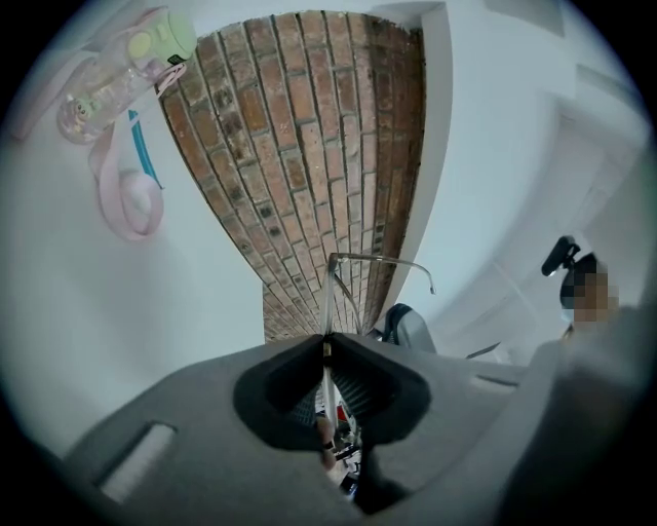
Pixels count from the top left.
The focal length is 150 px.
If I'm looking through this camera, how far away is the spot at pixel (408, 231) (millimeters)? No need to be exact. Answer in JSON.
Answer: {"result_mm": 666}
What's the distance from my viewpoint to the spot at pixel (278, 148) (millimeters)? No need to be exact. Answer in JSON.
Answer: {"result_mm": 338}
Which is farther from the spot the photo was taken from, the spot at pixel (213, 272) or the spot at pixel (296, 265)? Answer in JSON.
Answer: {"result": "spot at pixel (296, 265)"}
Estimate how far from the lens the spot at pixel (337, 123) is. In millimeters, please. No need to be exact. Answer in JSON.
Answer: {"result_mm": 332}
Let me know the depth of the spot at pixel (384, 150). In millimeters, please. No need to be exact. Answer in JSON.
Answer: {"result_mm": 418}
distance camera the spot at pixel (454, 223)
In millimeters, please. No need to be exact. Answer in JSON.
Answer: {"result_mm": 534}
